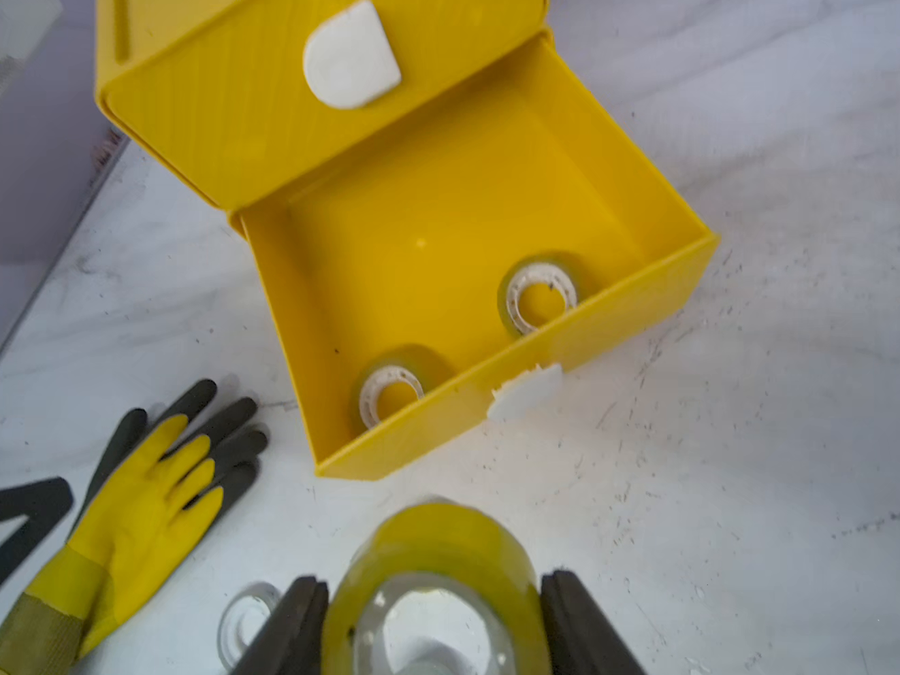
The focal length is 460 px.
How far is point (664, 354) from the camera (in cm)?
29.5
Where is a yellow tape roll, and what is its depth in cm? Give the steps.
Position in the image: (440, 544)
Opposite edges: (323, 629), (543, 629)
Size in the image = 543 - 323 = 220 px
Physical size ≈ 3.9 cm
Distance from the camera = focal length · physical size / size in the image = 460 · 3.9 / 220 = 8.2 cm
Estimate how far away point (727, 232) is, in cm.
31.2
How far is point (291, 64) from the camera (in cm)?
19.1
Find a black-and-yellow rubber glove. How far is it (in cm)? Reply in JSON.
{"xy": [150, 512], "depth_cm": 34.3}
